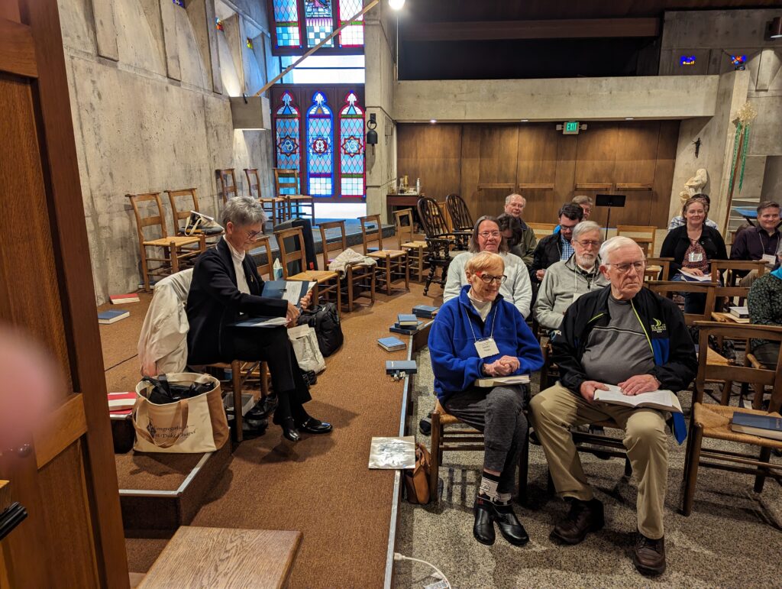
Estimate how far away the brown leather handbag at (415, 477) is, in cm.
246.5
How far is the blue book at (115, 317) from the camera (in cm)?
453.5
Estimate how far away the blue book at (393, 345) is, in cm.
418.8
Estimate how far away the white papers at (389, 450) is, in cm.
262.1
